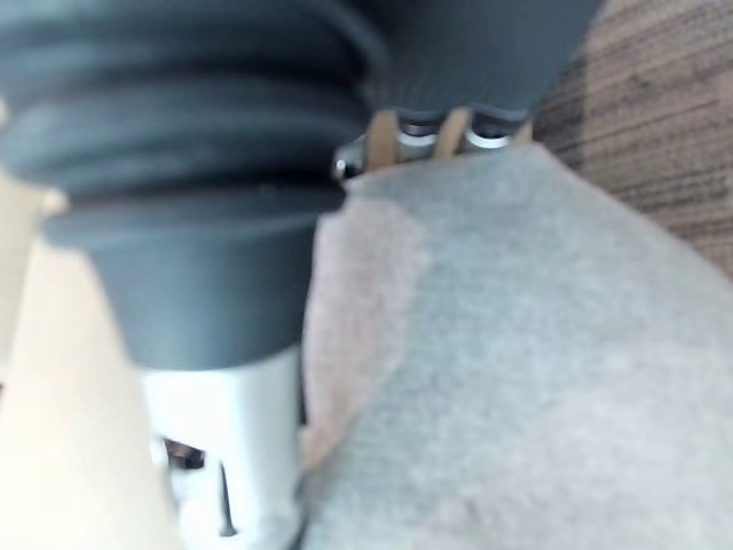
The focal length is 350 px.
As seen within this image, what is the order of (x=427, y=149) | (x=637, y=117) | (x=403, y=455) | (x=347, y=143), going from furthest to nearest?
1. (x=637, y=117)
2. (x=427, y=149)
3. (x=403, y=455)
4. (x=347, y=143)

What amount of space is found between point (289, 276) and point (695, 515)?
0.10m

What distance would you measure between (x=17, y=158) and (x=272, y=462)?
0.07 metres

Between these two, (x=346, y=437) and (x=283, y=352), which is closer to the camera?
(x=283, y=352)

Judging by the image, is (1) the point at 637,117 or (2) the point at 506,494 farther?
(1) the point at 637,117

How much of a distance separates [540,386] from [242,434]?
0.07 meters

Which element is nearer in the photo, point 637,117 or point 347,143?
point 347,143

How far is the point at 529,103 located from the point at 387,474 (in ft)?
0.34

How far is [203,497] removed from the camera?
7.5 centimetres

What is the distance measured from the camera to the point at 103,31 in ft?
0.15

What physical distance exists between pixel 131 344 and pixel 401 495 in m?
0.07

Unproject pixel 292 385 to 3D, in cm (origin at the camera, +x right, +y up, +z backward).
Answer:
(-1.3, -2.0, -7.0)

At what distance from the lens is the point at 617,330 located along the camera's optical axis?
0.09 meters

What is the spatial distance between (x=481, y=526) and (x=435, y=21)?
0.351 feet

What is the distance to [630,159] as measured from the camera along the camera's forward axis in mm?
349

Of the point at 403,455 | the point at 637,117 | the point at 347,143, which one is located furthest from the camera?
the point at 637,117

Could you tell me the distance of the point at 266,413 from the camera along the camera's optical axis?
2.66 inches

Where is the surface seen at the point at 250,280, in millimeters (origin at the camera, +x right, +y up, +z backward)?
(-19, 1, -61)

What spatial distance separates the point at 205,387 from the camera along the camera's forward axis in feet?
0.21

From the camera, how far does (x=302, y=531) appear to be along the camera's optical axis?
0.08 meters

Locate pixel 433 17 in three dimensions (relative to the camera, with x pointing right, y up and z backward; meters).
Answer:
(0.014, 0.051, -0.064)

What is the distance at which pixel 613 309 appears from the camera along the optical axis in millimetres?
95

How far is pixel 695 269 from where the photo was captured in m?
0.10
